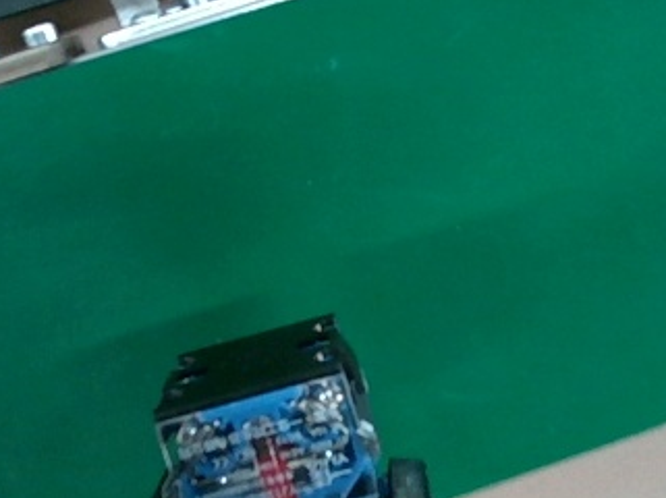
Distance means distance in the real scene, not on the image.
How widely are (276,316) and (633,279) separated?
0.10 meters

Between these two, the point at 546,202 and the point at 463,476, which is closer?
the point at 546,202

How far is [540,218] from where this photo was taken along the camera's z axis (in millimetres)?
210

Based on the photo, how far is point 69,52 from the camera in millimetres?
187

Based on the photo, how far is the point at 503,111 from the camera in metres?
0.20

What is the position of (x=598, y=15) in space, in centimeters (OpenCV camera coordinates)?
(6.6, -5.8, 19.5)

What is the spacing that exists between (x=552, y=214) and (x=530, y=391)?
0.168 ft

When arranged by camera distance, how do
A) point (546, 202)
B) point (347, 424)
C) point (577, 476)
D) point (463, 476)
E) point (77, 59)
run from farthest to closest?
point (577, 476) > point (463, 476) > point (546, 202) > point (77, 59) > point (347, 424)

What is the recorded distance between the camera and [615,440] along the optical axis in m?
0.23

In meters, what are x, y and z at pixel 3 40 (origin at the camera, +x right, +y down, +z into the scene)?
(-0.081, -0.051, 0.195)

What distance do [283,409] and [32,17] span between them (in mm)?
123

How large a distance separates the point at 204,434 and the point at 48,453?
0.310ft

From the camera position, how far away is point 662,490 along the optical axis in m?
0.34

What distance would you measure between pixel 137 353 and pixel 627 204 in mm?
134

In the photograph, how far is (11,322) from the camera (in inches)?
8.01

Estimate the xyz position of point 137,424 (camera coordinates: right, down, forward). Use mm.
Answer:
(-51, 46, 216)

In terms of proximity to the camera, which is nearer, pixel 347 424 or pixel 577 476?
pixel 347 424

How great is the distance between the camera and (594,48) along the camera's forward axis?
7.77 inches

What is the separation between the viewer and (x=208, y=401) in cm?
14.2

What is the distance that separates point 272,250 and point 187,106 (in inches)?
1.64

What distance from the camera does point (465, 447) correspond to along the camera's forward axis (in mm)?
229

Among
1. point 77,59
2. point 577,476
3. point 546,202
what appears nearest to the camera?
point 77,59
